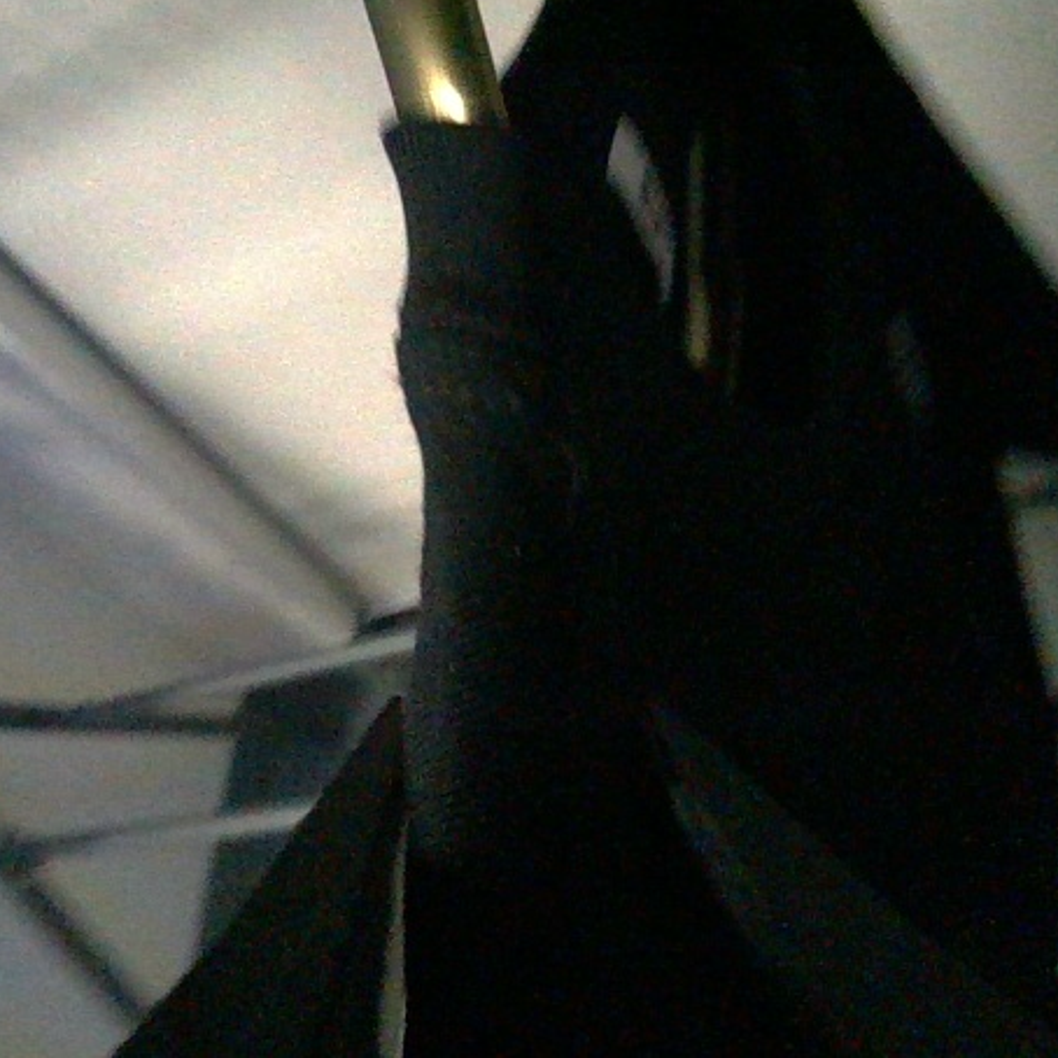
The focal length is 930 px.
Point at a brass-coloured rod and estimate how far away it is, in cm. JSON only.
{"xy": [422, 10], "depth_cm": 9.7}
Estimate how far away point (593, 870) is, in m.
0.079
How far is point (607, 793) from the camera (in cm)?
8.2
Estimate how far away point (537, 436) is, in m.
0.084
